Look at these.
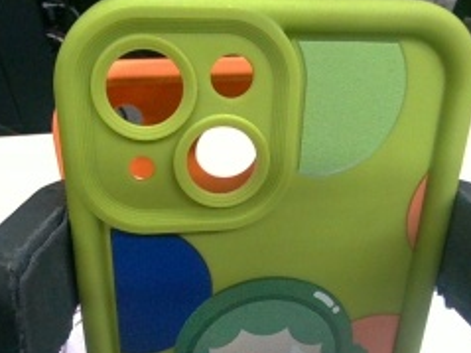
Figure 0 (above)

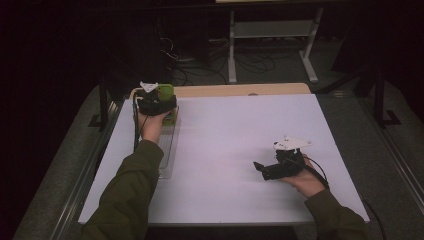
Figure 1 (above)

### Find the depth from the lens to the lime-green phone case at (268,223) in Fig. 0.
8.0 cm

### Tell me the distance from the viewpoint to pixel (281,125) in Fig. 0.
7.3 cm

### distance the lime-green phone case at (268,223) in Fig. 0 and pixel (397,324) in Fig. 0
3.8 cm

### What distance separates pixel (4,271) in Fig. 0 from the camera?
6.1 cm

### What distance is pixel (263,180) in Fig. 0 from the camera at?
7.6 cm

